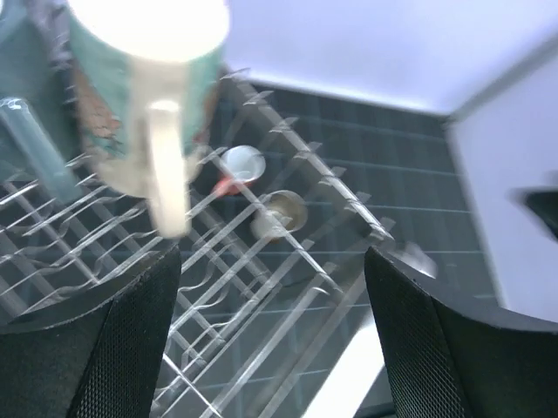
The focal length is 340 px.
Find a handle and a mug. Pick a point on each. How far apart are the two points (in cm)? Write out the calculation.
Handle: pixel (33, 141), depth ≈ 19.1 cm
Mug: pixel (148, 56), depth ≈ 15.3 cm
Gap in the image plane ≈ 8.5 cm
Depth gap = 19.1 - 15.3 = 3.8 cm
Distance = sqrt(gap in the image plane^2 + depth gap^2) = sqrt(8.5^2 + 3.8^2) = 9.3 cm
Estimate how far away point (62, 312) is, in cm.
7.8
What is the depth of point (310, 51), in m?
0.751
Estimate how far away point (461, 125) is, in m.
1.031
